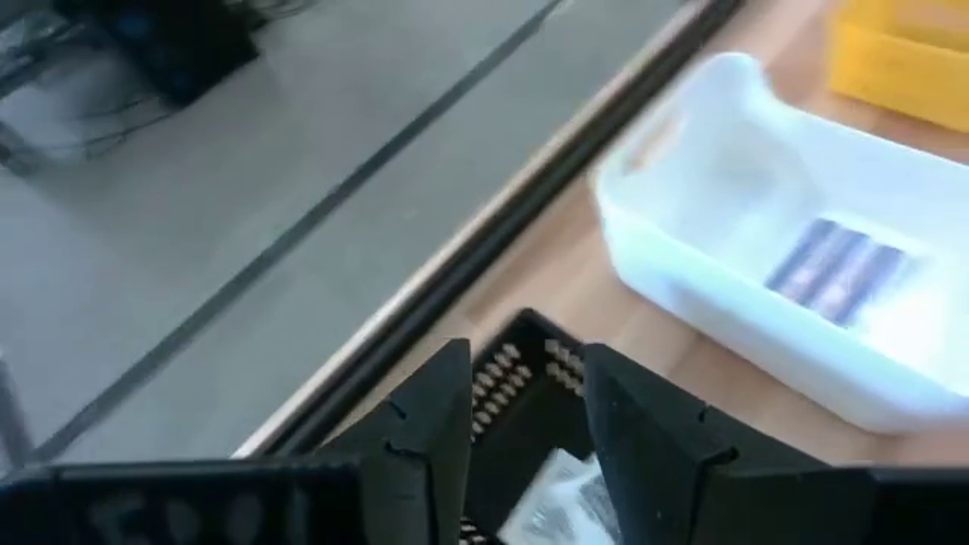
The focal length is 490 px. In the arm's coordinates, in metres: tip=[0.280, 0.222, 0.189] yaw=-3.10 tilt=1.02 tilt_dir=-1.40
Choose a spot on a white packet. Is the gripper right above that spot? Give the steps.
White packet: at (559, 492)
Spot straight below the gripper: (580, 520)
Offset right in the picture ~ -0.009 m
Offset up in the picture ~ 0.013 m
Picture right, in the arm's axes = (cos(yaw), sin(yaw)) = (cos(-3.10), sin(-3.10)) = (-0.999, -0.042)
Picture up, in the arm's axes = (-sin(yaw), cos(yaw)) = (0.042, -0.999)
Move = offset right * picture right + offset up * picture up = -0.009 * (-0.999, -0.042) + 0.013 * (0.042, -0.999) = (0.010, -0.013) m
Goal = tip + move = (0.280, 0.222) + (0.010, -0.013) = (0.290, 0.209) m
Distance to move = sqrt(0.010**2 + (-0.013)**2) = 0.016 m
Lined up (within 0.02 m)? 0.016 < 0.02, so yes
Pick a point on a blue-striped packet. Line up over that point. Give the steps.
Blue-striped packet: at (841, 273)
Spot straight below the gripper: (580, 520)
Offset right in the picture ~ 0.164 m
Offset up in the picture ~ 0.121 m
Picture right, in the arm's axes = (cos(yaw), sin(yaw)) = (cos(-3.10), sin(-3.10)) = (-0.999, -0.042)
Picture up, in the arm's axes = (-sin(yaw), cos(yaw)) = (0.042, -0.999)
Move = offset right * picture right + offset up * picture up = 0.164 * (-0.999, -0.042) + 0.121 * (0.042, -0.999) = (-0.159, -0.128) m
Goal = tip + move = (0.280, 0.222) + (-0.159, -0.128) = (0.121, 0.094) m
Distance to move = sqrt((-0.159)**2 + (-0.128)**2) = 0.204 m
Already lined up (within 0.02 m)? 0.204 >= 0.02, so no
